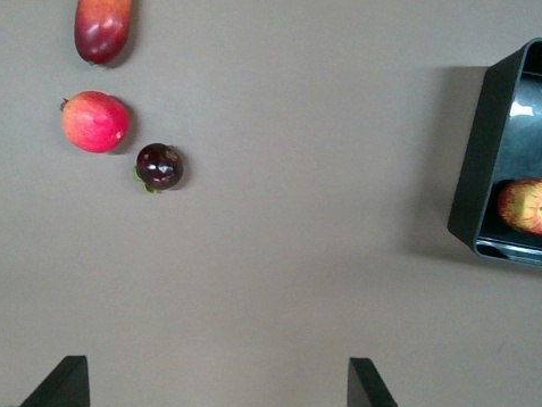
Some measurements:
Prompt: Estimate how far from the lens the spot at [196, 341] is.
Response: ~630 mm

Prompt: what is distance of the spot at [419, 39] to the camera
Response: ~580 mm

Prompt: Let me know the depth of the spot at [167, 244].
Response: ~613 mm

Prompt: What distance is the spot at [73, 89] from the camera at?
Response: ~586 mm

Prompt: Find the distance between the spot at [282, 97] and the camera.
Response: ~588 mm

